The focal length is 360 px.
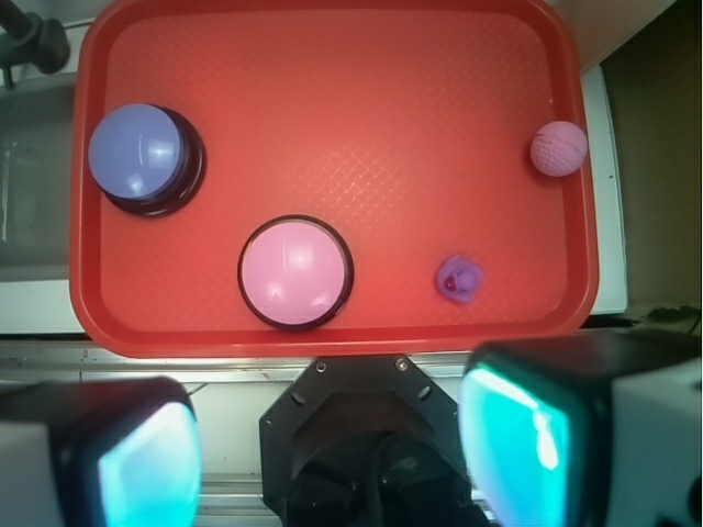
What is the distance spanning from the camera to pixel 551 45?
0.284 metres

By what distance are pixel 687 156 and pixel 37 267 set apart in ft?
1.684

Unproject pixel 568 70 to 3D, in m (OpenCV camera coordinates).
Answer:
(0.190, -0.161, 0.276)

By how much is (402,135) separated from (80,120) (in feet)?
0.835

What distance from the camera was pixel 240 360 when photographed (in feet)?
0.915

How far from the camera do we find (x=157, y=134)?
0.809 ft

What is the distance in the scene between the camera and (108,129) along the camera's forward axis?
24.5 centimetres

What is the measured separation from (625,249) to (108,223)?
0.431 m

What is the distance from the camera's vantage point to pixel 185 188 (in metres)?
0.268

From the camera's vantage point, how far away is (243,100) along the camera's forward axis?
0.285 metres

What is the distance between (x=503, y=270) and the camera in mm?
282

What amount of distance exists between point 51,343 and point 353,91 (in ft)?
1.056

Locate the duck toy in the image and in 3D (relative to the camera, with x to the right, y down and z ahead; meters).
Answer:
(459, 277), at (0.094, 0.006, 0.268)

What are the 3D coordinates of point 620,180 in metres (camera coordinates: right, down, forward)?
(0.248, -0.077, 0.296)

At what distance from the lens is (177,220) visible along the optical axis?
281 millimetres
